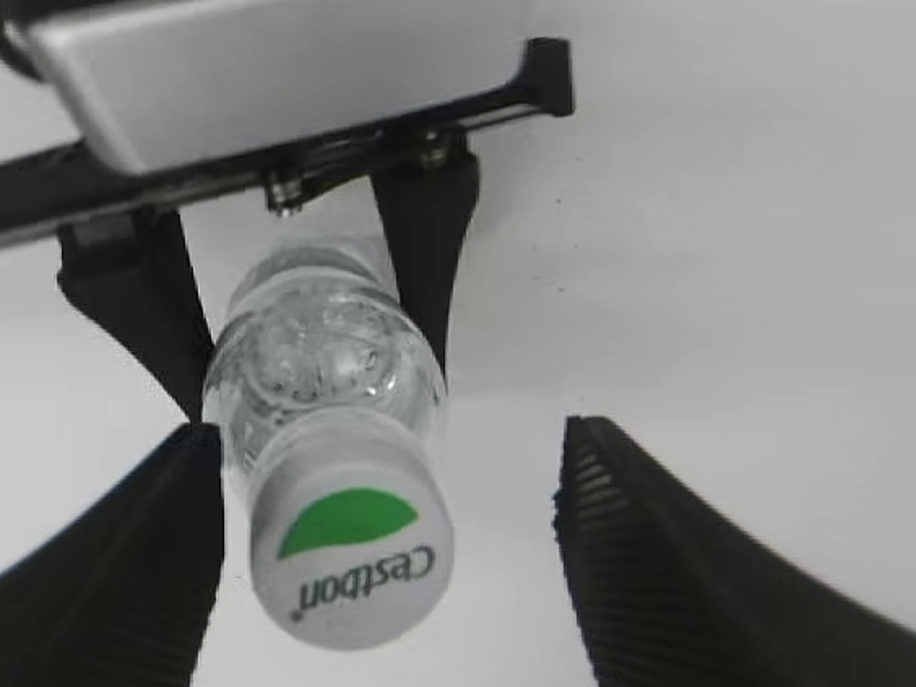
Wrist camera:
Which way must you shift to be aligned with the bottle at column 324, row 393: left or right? Going by the photo, left.
